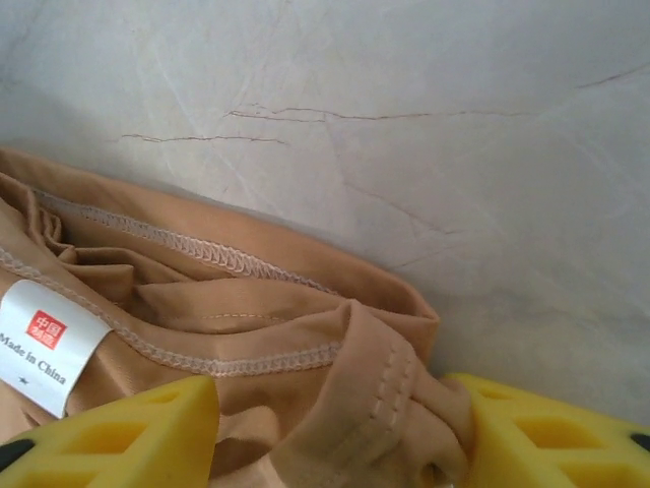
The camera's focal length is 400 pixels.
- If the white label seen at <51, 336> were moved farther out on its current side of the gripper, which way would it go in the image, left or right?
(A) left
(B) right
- (A) left
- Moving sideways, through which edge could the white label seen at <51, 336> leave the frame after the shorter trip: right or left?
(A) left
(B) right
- (A) left
